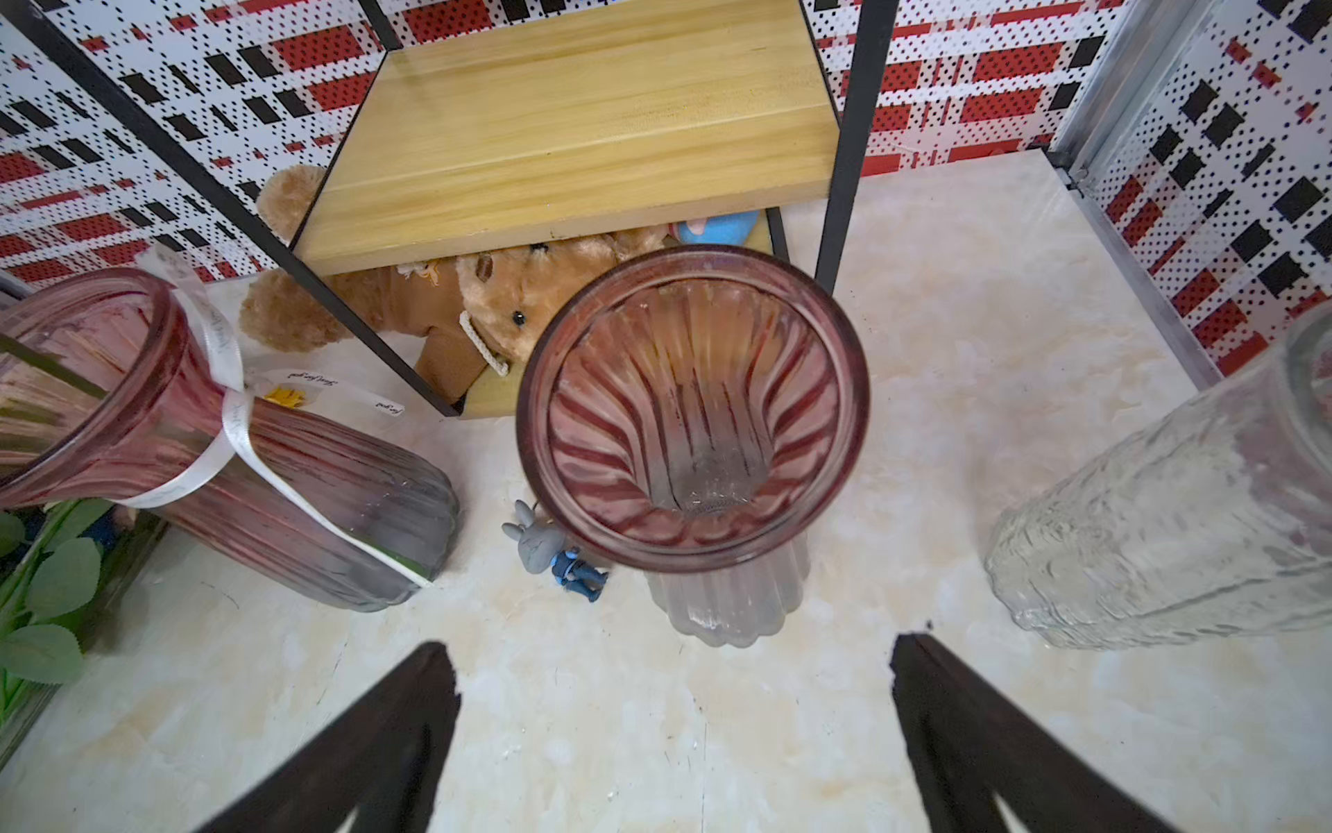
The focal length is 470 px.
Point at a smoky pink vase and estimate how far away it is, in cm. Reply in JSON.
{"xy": [696, 394], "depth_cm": 18.2}
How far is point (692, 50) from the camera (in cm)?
28.1
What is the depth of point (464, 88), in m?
0.30
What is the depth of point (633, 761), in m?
0.27
